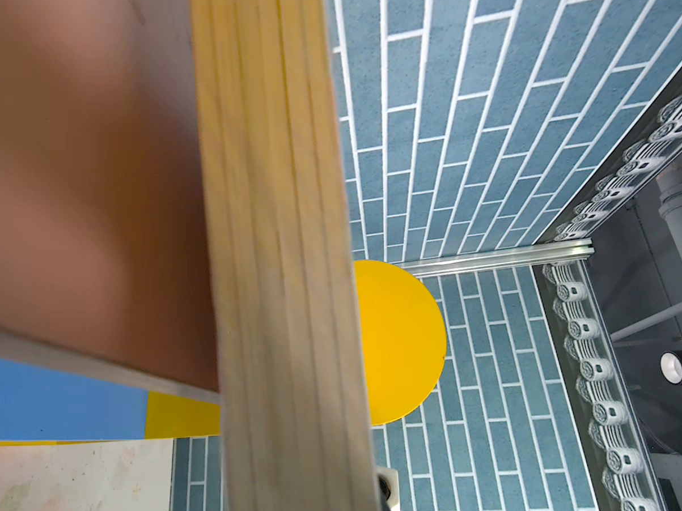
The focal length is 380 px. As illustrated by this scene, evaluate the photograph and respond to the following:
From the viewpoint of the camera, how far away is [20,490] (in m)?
0.422

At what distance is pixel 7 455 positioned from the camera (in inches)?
16.36

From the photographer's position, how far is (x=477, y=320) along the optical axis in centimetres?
86.0

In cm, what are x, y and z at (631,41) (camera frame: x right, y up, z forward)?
(29.3, 20.2, 43.8)

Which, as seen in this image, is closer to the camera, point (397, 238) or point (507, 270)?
point (397, 238)

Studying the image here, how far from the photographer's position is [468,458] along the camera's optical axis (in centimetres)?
75.8

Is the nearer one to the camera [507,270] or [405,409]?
[405,409]

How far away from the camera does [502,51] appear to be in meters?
0.432

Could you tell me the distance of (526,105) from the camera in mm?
500

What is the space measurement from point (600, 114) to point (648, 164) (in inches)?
7.08

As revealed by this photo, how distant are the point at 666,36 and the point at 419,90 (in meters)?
0.241

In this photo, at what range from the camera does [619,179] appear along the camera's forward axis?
66.7 cm

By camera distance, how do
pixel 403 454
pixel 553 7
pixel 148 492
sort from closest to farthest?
pixel 553 7 → pixel 148 492 → pixel 403 454

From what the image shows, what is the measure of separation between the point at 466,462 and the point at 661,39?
0.673 meters

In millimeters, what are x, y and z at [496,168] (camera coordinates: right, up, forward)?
(230, 118, 612)

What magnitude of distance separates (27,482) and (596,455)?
36.61 inches

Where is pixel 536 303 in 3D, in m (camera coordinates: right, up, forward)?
(0.416, -0.103, 0.859)

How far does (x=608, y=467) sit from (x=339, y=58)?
80.7 cm

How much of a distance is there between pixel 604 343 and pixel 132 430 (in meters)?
0.871

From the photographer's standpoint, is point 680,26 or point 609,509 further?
point 609,509

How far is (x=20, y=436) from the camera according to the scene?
0.296 m

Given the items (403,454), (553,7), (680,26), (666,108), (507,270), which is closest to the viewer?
(553,7)

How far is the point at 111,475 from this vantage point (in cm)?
58.0
